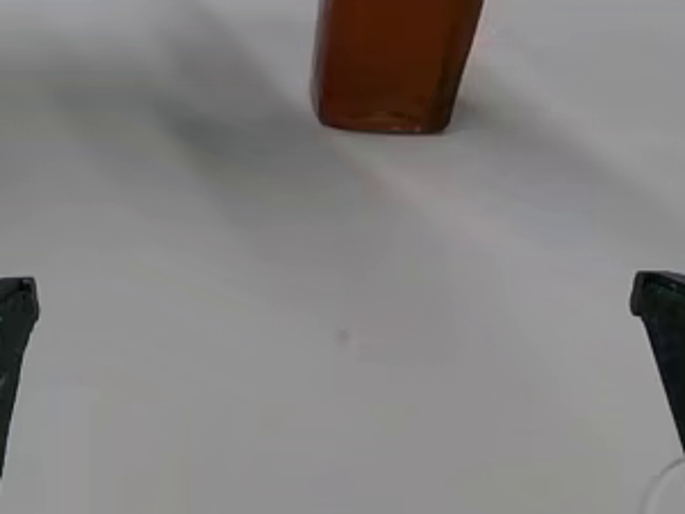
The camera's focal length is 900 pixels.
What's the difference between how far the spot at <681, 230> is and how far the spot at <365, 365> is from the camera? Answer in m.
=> Approx. 0.073 m.
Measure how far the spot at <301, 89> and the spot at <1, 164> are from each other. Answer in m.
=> Approx. 0.131 m.
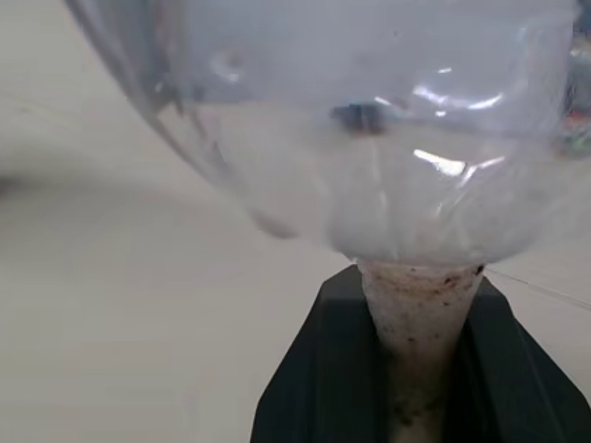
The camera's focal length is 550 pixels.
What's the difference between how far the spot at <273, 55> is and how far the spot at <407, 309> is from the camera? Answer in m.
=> Approx. 0.023 m.
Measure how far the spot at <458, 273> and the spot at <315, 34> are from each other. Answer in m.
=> Approx. 0.042 m.
